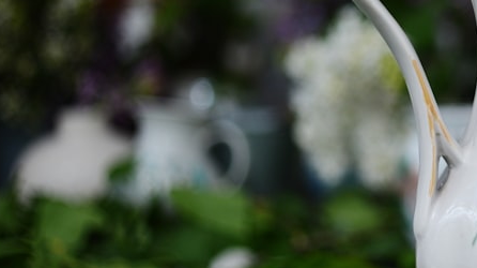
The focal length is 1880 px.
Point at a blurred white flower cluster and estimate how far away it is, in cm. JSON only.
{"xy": [349, 104], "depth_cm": 146.0}
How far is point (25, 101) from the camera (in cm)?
170.4
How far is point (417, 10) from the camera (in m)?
1.46
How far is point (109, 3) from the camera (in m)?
1.75
